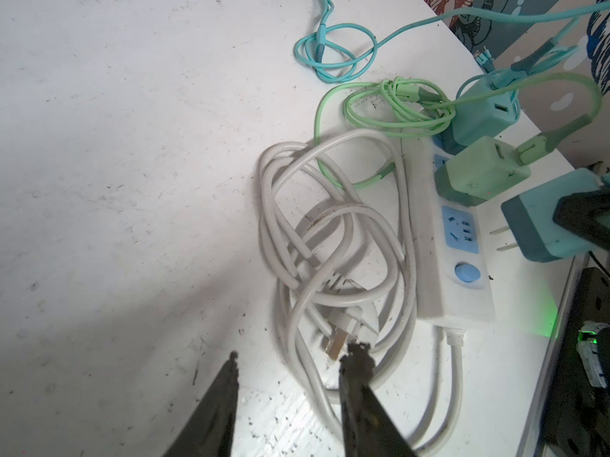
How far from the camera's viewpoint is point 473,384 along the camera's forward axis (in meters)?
0.212

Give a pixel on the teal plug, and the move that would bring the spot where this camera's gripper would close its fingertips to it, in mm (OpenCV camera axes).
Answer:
[548, 222], offset (157, -53, 74)

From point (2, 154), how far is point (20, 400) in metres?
0.126

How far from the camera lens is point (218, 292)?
160 millimetres

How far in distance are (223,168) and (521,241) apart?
20.9 cm

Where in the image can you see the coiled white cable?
(334,245)

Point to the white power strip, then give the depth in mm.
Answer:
(433, 284), 202 mm

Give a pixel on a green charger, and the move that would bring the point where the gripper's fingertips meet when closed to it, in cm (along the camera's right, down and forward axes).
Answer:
(480, 170), offset (13.3, -8.8, 9.8)

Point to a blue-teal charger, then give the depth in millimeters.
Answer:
[484, 114], 207 millimeters

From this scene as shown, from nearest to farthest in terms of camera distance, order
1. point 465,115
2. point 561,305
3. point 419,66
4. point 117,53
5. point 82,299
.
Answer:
point 82,299 → point 117,53 → point 465,115 → point 561,305 → point 419,66

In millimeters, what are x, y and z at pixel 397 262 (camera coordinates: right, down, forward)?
(76, 27, 220)

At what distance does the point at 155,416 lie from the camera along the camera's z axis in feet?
0.430

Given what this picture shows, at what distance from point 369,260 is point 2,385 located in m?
0.222

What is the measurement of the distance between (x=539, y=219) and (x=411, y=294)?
0.089 metres

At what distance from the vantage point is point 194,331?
0.149 meters

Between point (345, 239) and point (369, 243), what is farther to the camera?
point (369, 243)

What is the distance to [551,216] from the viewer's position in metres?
0.168

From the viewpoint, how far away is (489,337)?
233 millimetres

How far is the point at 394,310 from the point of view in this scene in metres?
0.206

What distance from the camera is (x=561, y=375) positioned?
24.1 cm

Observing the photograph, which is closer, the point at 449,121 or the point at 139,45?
the point at 139,45

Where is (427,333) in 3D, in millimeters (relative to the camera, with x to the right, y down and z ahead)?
(96, 77, 211)
